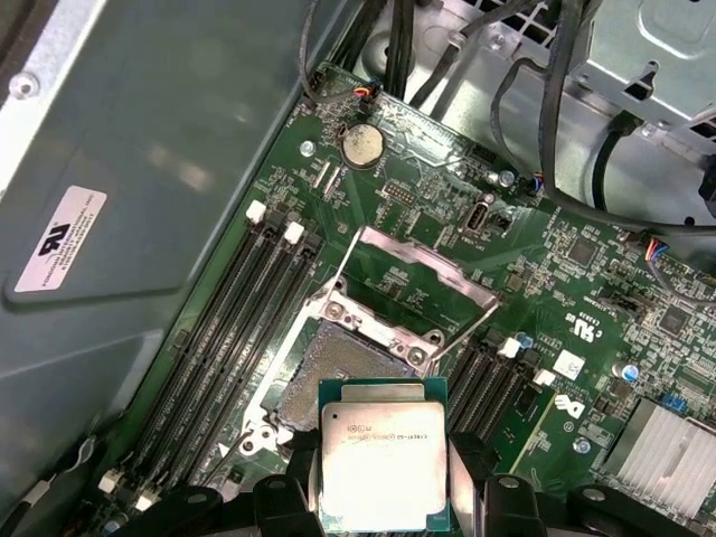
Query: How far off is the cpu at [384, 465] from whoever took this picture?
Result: The cpu at [384, 465] sits about 0.144 m away.
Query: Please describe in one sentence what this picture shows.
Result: The picture shows the inside of a computer case with a circuit board, memory slots and cables, while a gripper holds a component in the foreground.
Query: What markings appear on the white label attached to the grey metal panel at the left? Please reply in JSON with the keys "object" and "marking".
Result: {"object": "white label", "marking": "a bold black logo resembling a reversed R joined to a U, with small printed text"}
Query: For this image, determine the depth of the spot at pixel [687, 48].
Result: Looks like 0.140 m.
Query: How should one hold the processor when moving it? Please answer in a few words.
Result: Gently, by its edges.
